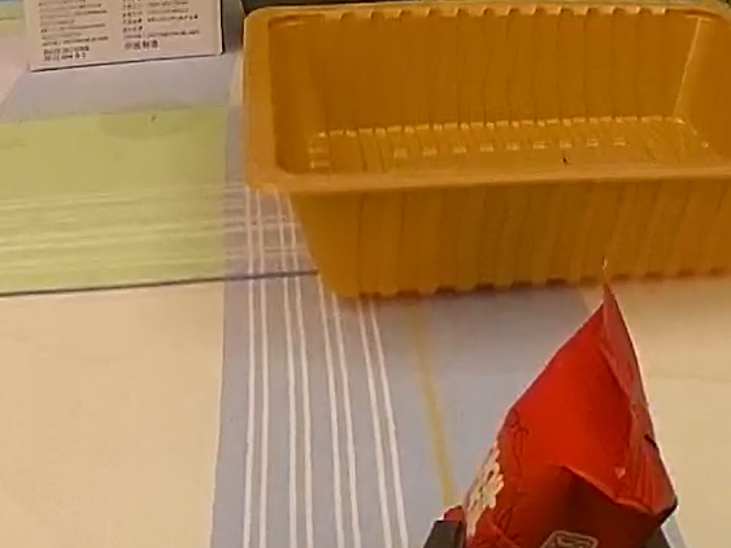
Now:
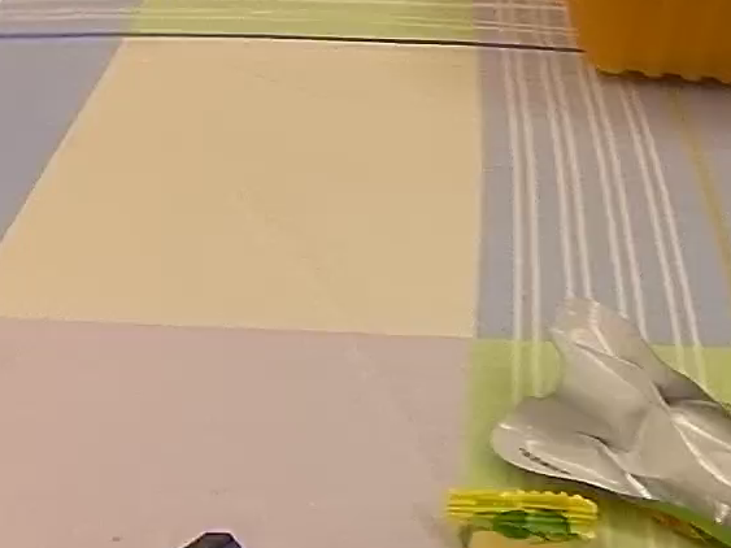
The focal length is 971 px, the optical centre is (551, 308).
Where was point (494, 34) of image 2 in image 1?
[241, 264]
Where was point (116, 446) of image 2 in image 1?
out of view
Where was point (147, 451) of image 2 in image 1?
out of view
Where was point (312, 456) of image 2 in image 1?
out of view
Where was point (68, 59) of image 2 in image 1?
out of view
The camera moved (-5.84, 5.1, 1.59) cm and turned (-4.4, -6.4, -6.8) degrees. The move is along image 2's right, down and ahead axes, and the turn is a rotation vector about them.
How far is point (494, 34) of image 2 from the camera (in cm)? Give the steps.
Same point in image 1: (241, 264)
Lens distortion: too large to triangulate
Depth ≈ 39.6 cm
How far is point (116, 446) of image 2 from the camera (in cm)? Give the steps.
Same point in image 1: out of view, so can't triangulate
Depth ≈ 21.1 cm
